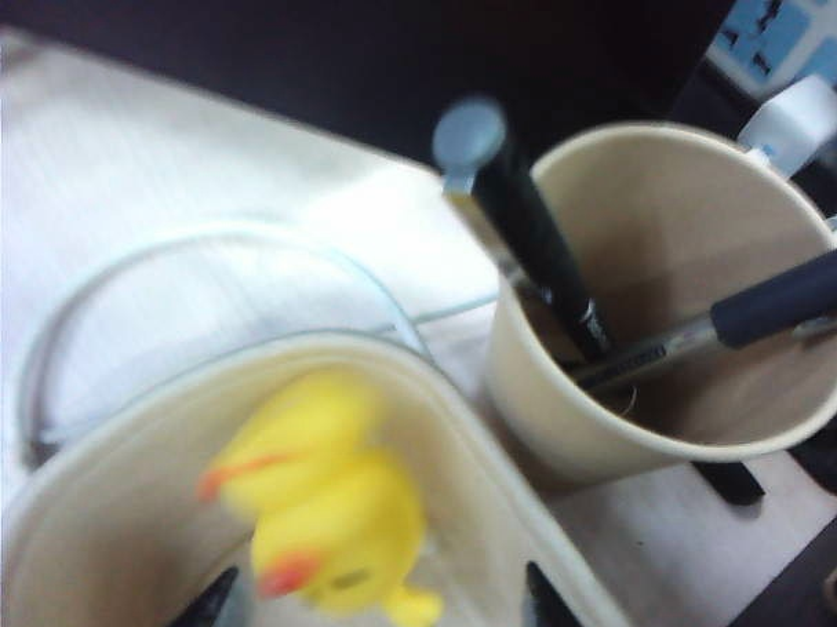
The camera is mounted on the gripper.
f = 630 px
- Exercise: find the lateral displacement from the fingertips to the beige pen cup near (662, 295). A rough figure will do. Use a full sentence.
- Laterally, the beige pen cup near (662, 295) lies away from the gripper tips by 0.06 m to the right.
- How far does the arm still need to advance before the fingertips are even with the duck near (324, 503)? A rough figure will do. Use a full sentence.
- For the fingertips to be even with the duck near (324, 503), the arm must advance 0.04 m.
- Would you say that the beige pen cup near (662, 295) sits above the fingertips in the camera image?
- Yes.
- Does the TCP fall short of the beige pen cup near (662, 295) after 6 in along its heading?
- no
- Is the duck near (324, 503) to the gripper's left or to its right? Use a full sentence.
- With respect to the fingers, the duck near (324, 503) is located on the left.
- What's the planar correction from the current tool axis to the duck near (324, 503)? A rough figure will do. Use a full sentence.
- The gripper should go 0.02 m to the left and 0.03 m down.
